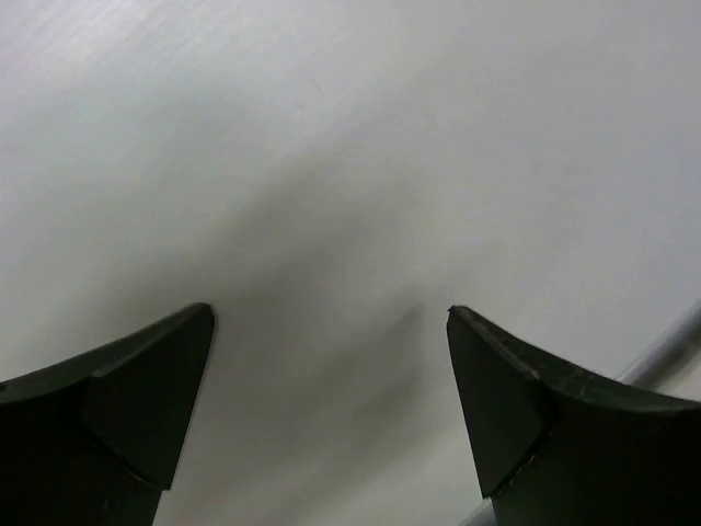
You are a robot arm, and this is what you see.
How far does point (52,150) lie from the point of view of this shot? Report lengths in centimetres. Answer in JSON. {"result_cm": 12.6}
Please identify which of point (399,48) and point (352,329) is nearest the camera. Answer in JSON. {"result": "point (399,48)"}
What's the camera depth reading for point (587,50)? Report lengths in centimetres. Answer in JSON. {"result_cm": 16.2}
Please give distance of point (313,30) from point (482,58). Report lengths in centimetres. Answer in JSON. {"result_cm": 6.1}
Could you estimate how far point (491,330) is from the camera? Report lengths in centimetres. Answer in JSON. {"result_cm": 11.6}
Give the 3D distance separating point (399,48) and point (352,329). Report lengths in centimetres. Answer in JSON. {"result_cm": 10.3}
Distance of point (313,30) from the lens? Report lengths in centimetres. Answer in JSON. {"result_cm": 13.5}
